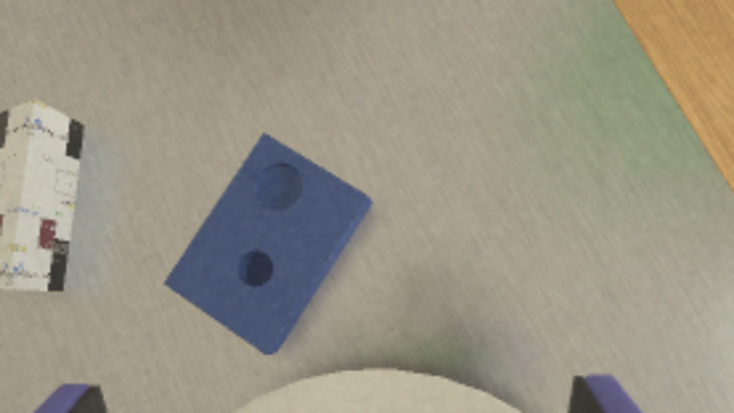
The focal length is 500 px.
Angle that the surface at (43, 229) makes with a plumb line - 0°
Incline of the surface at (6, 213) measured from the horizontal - 25°
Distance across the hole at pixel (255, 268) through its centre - 1.7 centimeters
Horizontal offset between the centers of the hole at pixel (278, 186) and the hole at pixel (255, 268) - 4.0 centimeters
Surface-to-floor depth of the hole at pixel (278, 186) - 0.5 centimeters
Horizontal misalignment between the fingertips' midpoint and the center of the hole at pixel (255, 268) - 7.3 centimeters
